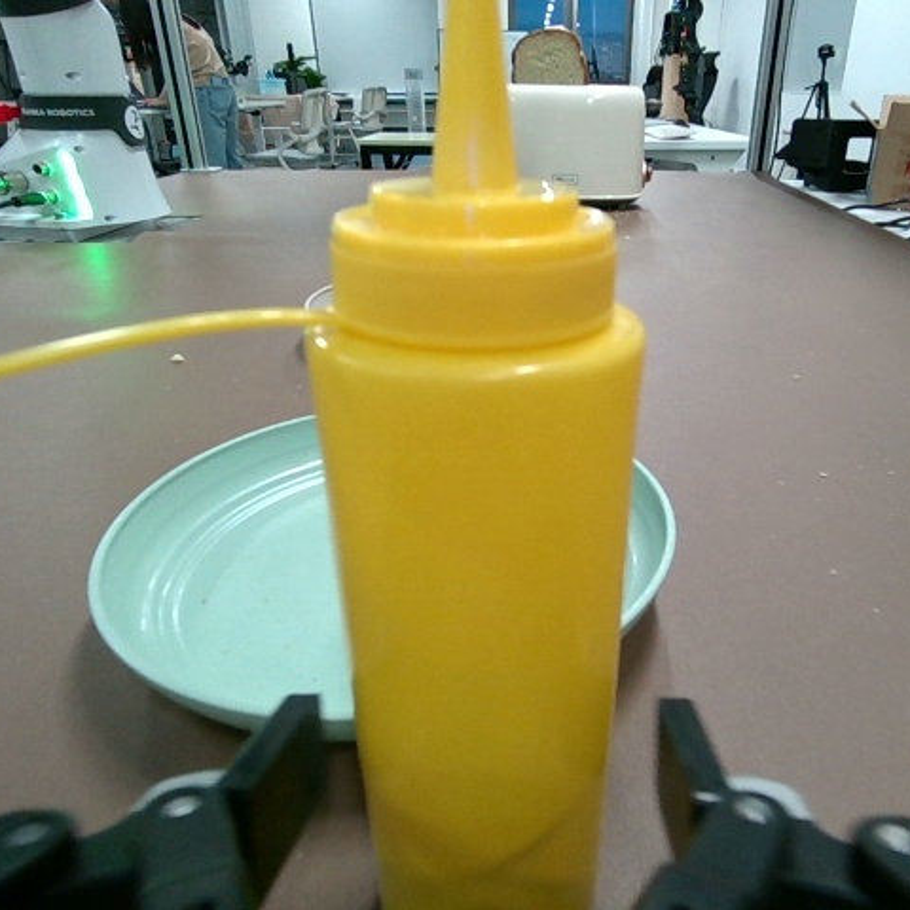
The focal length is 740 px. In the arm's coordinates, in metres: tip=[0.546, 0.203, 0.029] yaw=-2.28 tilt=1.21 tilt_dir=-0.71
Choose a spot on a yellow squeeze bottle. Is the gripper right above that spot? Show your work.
Yellow squeeze bottle: pixel (478, 569)
Spot straight below the gripper: (500, 836)
Gap right in the image ≈ 0.003 m
Gap up in the image ≈ -0.043 m (as if seen from straight overhead; perspective puts the point's pixel above the landing spot)
Image right, in the arm's axes = (cos(yaw), sin(yaw)) = (cos(-2.28), sin(-2.28)) = (-0.651, -0.759)
Image up, in the arm's axes = (-sin(yaw), cos(yaw)) = (0.759, -0.651)
Move = gap right * image right + gap up * image up = 0.003 * (-0.651, -0.759) + (-0.043) * (0.759, -0.651) = (-0.035, 0.026) m
Goal = tip + move = (0.546, 0.203) + (-0.035, 0.026) = (0.511, 0.229) m
Distance to move = sqrt((-0.035)^2 + 0.026^2) = 0.044 m
Lined up (within 0.02 m)? 0.044 >= 0.02, so no
